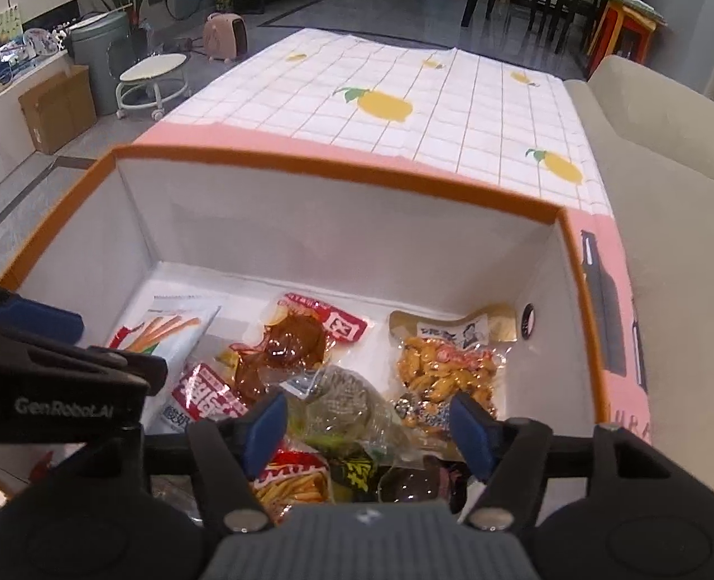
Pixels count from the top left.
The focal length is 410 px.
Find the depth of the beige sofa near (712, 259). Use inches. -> 15.1
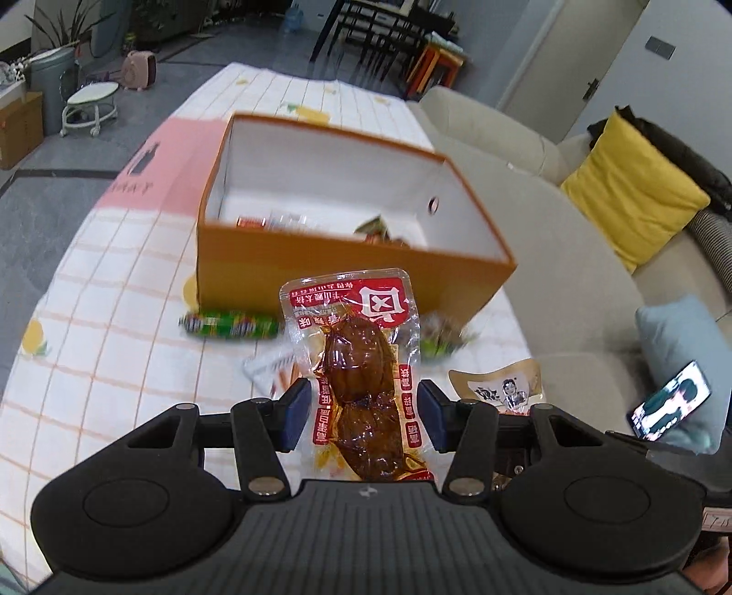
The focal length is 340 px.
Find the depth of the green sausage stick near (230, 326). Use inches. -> 10.8
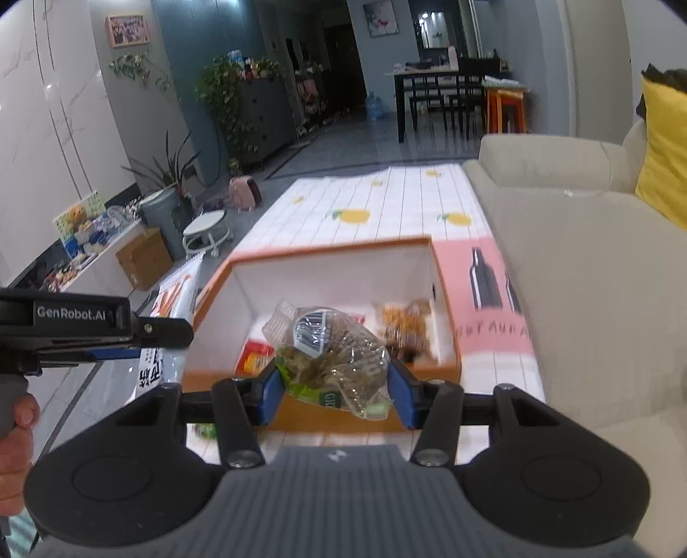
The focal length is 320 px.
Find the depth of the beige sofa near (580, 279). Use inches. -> 17.2
